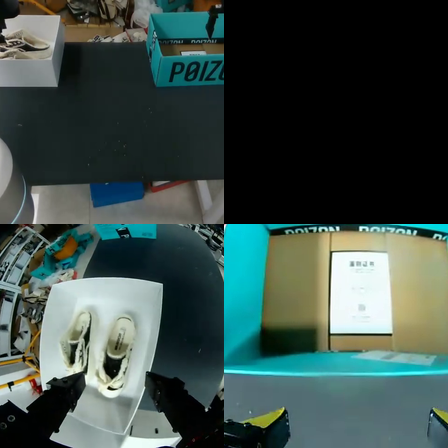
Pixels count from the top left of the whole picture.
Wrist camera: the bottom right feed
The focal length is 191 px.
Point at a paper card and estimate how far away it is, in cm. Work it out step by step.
Pixel: (360, 294)
Edge pixels: (330, 293), (390, 293)
Apparent span = 390 − 330 = 60 px
True span ≈ 11.4 cm
Depth = focal length × true span / apparent span = 191 × 11.4 / 60 = 36.3 cm
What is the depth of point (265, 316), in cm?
34.1
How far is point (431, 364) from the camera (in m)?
0.236
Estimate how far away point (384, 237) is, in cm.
34.3
